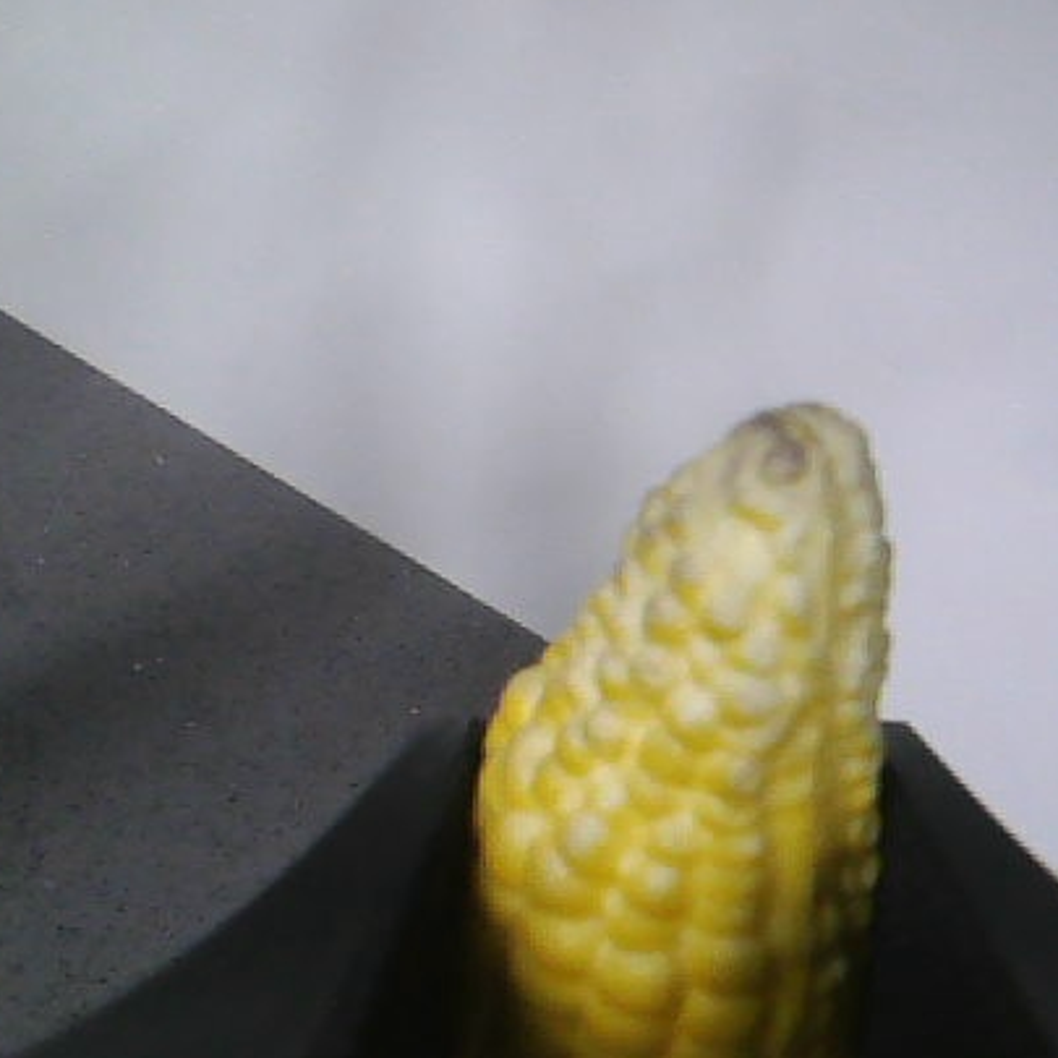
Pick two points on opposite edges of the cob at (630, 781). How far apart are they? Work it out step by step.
True size ≈ 3.1 cm
Opposite edges: (484, 766), (876, 808)
Size in the image = √((876 − 484)² + (808 − 766)²) = 394 px
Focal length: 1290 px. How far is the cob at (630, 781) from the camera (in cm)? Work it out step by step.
Depth = focal length × true size ÷ size in the image = 1290 × 3.1 ÷ 394 = 10.1 cm
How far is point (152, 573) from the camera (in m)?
0.716
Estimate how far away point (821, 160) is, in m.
0.513
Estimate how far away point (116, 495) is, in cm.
76.3
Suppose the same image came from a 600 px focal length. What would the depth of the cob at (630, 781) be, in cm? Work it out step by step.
Depth = focal length × true size ÷ size in the image = 600 × 3.1 ÷ 394 = 4.7 cm
